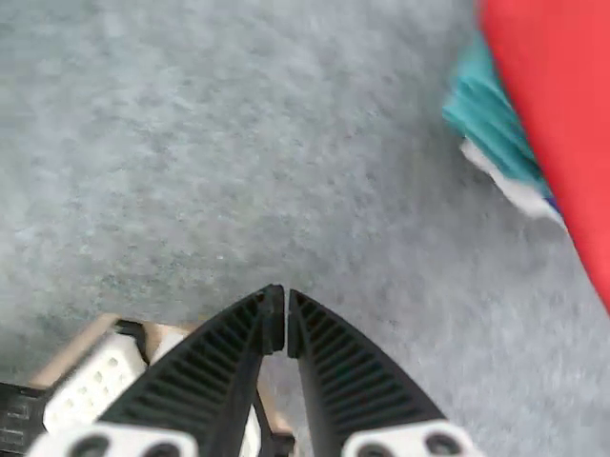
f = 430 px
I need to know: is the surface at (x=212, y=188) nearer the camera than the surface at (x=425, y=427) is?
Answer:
No
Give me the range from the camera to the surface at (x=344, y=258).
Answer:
Somewhere near 22.8 cm.
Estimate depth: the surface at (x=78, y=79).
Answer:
Maybe 19.3 cm.
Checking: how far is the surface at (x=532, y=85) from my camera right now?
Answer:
About 15.1 cm from the camera.
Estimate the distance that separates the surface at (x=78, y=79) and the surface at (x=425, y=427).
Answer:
Around 19.9 cm, point to point.
